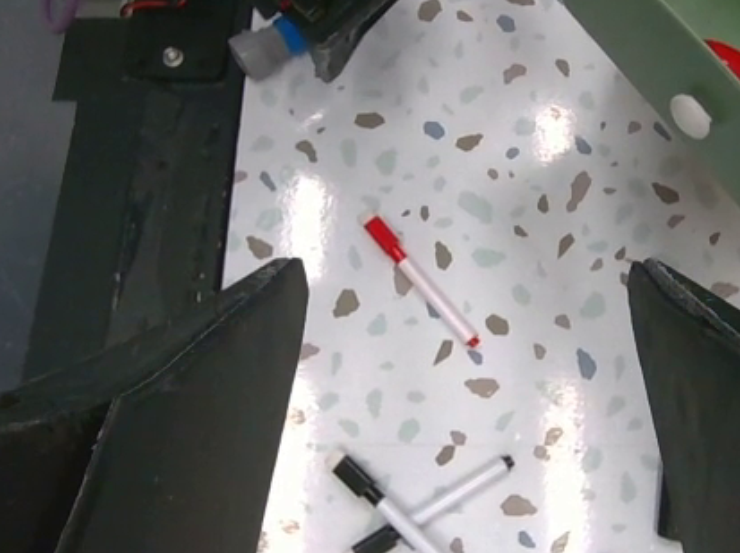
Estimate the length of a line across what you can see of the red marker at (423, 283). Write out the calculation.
Actual span ≈ 10.7 cm
Edge pixels: (367, 217), (476, 345)
Apparent span = √((476 − 367)² + (345 − 217)²) = 168 px
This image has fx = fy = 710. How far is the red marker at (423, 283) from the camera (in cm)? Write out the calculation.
Distance from the camera = focal length × actual span ÷ apparent span = 710 × 10.7 ÷ 168 = 45.2 cm
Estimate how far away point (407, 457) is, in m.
0.424
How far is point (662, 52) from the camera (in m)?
0.307
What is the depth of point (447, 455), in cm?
42.5
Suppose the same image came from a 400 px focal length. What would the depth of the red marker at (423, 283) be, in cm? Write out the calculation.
Distance from the camera = focal length × actual span ÷ apparent span = 400 × 10.7 ÷ 168 = 25.5 cm
